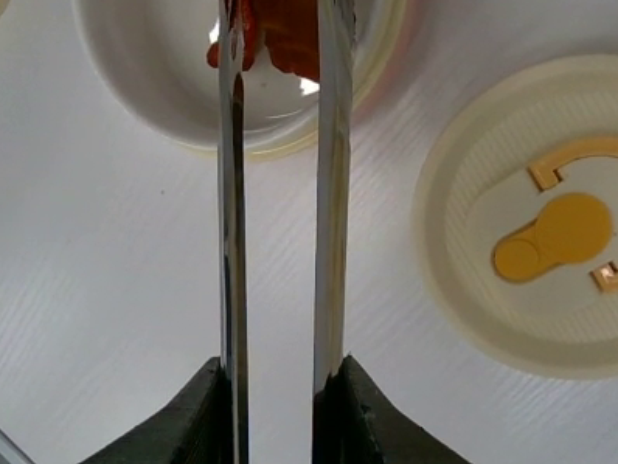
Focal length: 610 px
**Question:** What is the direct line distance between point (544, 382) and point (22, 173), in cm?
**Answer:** 26.0

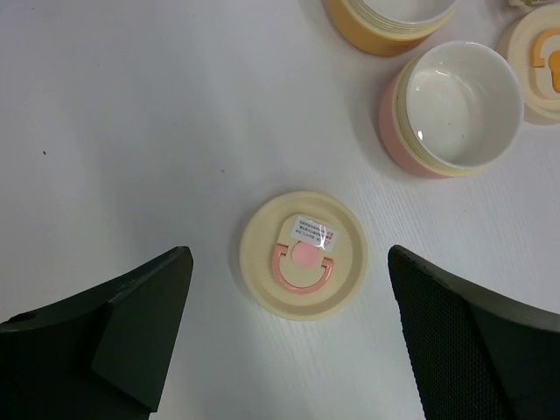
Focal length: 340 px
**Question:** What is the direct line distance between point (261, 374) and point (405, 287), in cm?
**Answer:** 23.2

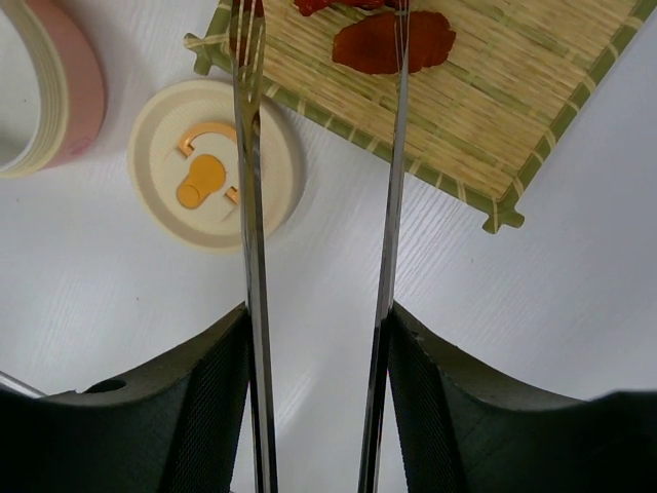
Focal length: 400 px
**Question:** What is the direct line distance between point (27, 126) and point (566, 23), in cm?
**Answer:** 34.4

